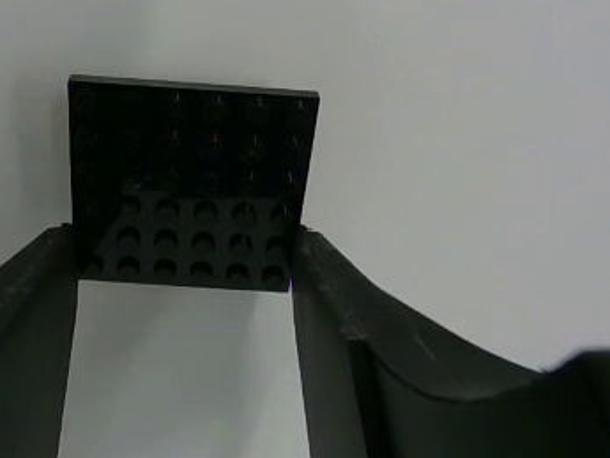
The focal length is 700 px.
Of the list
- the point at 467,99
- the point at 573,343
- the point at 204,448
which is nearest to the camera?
the point at 467,99

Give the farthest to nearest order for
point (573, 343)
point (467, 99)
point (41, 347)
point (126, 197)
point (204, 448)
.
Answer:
point (573, 343), point (204, 448), point (467, 99), point (126, 197), point (41, 347)

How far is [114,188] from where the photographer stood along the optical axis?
0.439 ft

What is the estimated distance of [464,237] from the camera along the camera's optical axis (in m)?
0.198

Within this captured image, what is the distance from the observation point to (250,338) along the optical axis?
0.618ft

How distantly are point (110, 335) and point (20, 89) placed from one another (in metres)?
0.067

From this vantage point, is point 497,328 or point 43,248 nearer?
point 43,248

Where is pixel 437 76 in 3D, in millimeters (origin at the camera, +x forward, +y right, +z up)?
(172, 32, 37)

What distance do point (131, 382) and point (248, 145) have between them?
8.3 cm

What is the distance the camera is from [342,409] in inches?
3.63

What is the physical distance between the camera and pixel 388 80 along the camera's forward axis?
167mm

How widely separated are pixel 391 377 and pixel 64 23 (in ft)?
0.332

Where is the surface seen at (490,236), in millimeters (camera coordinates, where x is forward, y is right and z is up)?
(201, 51, -1)

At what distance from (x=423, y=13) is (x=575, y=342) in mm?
125

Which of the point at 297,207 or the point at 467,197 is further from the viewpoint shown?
the point at 467,197

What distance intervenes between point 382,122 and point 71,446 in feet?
0.387

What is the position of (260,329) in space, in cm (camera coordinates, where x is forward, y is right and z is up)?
(18.8, -1.2, -2.7)

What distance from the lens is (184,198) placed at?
0.137 metres

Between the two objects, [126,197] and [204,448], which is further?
[204,448]

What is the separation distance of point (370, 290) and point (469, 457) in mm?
57

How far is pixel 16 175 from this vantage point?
14.6cm

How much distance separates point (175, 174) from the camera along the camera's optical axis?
0.438 ft

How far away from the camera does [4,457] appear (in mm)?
91
